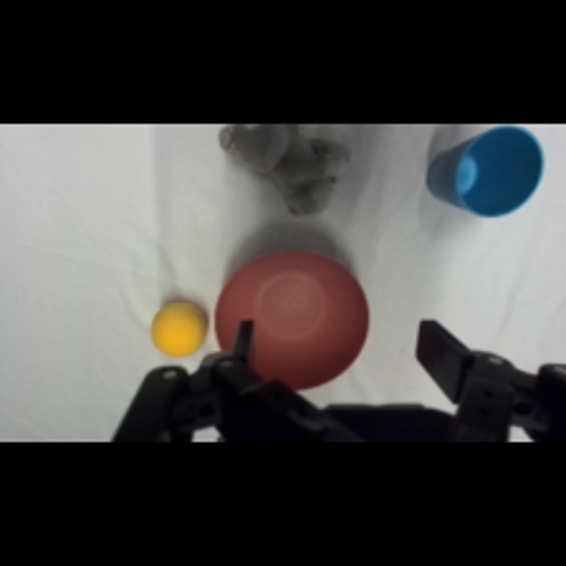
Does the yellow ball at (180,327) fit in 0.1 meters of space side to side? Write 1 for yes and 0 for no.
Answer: 1
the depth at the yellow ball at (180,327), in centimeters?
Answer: ~36.4 centimeters
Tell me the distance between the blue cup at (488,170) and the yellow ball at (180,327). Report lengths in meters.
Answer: ~0.391 meters
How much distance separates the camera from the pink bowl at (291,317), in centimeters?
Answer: ~41.0 centimeters
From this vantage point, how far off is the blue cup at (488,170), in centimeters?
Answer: ~33.5 centimeters
